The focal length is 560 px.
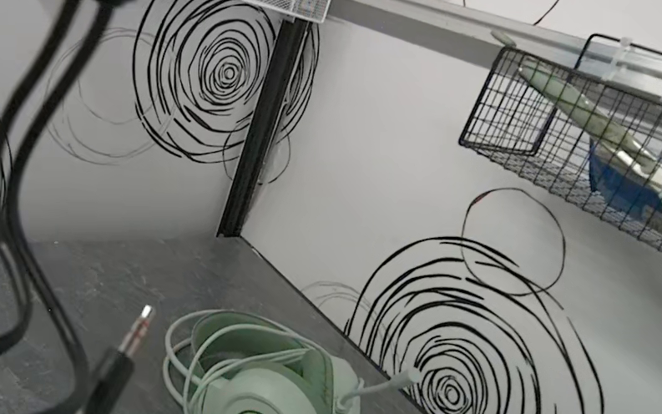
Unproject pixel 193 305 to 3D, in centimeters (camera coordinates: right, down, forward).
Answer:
(-18.1, 11.7, 70.7)

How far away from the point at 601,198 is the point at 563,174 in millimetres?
81

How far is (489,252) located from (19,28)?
627mm

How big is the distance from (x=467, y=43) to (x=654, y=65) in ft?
0.719

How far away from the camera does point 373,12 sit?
33.02 inches

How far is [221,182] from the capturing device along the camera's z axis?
0.949 meters

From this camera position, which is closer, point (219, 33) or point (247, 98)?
point (219, 33)

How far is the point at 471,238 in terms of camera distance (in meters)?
0.750

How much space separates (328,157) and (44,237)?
446mm

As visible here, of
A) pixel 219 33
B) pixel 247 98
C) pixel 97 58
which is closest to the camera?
pixel 97 58

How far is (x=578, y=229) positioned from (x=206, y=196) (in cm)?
54.3

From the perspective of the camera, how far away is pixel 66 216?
0.764 meters

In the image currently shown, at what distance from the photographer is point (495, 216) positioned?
2.400ft

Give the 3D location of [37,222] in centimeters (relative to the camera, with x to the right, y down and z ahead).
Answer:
(-42.0, 2.2, 73.5)

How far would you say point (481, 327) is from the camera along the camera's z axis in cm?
73.9

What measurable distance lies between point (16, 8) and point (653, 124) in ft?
2.246

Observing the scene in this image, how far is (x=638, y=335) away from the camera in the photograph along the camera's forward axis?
0.639m

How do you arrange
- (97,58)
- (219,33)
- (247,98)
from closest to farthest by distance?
(97,58), (219,33), (247,98)

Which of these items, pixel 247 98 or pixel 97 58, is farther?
pixel 247 98

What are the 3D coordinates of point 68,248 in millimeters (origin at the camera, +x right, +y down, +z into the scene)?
(-351, 52, 694)

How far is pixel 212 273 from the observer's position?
0.794 metres

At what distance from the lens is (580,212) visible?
0.672 m
